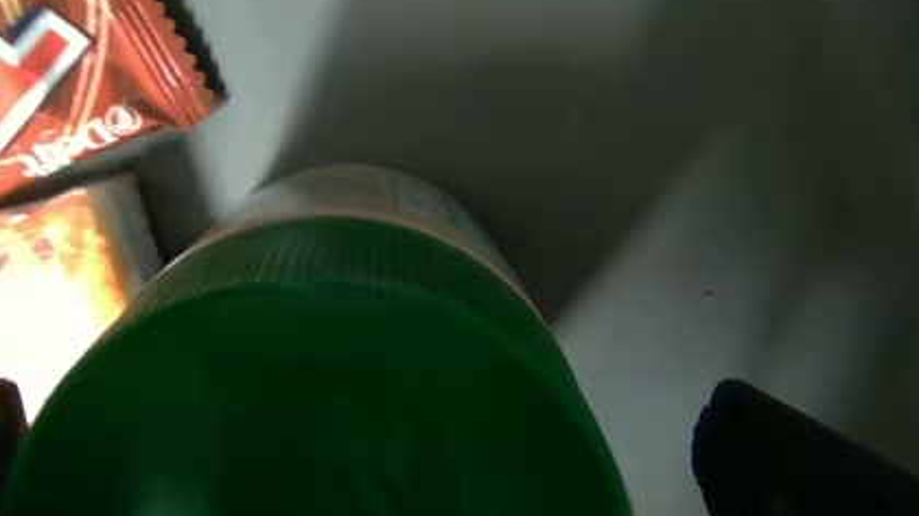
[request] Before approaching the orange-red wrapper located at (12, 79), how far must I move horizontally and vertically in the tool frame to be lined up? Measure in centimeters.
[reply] Move the gripper 6.1 centimeters to the left and 3.0 centimeters up.
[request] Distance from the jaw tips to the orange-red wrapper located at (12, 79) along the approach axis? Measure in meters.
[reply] 0.051 meters from the fingertips.
